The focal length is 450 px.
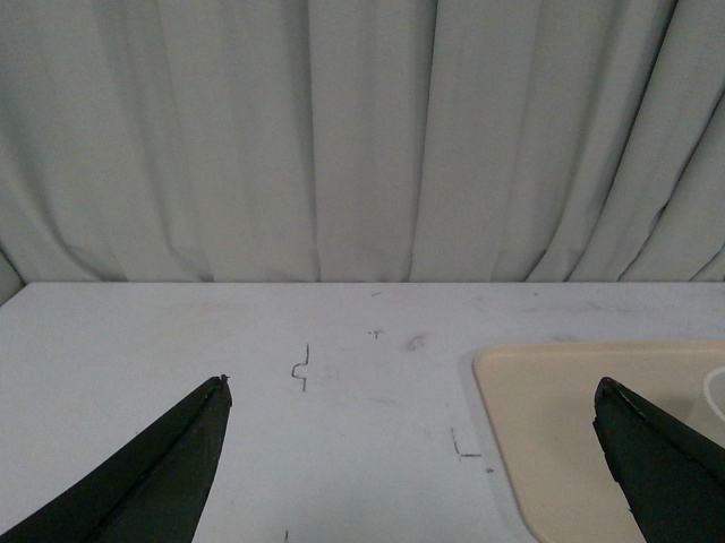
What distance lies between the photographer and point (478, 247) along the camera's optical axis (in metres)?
0.576

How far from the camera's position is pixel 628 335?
0.522 metres

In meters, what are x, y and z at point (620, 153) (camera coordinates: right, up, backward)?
(0.291, 0.141, -0.505)

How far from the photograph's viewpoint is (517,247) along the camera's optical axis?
0.583 metres

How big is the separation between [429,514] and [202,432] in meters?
0.302

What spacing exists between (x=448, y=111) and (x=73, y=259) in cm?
51.1

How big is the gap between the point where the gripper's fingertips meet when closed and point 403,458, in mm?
308

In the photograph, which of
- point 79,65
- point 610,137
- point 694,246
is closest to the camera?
point 79,65

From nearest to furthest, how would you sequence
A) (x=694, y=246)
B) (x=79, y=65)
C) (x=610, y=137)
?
(x=79, y=65), (x=610, y=137), (x=694, y=246)

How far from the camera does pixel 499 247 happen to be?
0.578 metres

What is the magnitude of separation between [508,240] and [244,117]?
348 mm

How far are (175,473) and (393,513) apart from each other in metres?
0.303

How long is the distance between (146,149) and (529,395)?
47.9 centimetres

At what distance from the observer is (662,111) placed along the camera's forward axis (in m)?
0.465

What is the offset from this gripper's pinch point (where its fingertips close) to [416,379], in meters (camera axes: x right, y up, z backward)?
(0.046, -0.082, -0.358)

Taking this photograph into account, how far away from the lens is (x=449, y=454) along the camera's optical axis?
1.255 feet

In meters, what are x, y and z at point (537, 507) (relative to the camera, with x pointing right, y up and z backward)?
(0.133, -0.174, -0.339)

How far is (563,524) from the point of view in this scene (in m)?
0.328

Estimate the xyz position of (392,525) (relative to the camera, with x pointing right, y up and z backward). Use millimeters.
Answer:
(22, -182, -330)

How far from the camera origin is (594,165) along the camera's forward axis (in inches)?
19.91

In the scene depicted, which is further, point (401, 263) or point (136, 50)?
point (401, 263)

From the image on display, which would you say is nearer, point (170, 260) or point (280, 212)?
point (280, 212)

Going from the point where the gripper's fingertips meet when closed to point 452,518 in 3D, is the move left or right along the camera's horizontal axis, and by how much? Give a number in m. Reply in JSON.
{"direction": "right", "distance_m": 0.058}

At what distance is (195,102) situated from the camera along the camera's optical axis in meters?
0.459

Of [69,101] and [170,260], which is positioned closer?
[69,101]

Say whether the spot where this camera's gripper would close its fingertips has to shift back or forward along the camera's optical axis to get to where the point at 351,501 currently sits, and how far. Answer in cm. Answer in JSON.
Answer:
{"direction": "forward", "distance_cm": 24.4}

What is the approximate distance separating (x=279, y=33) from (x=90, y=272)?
16.14 inches
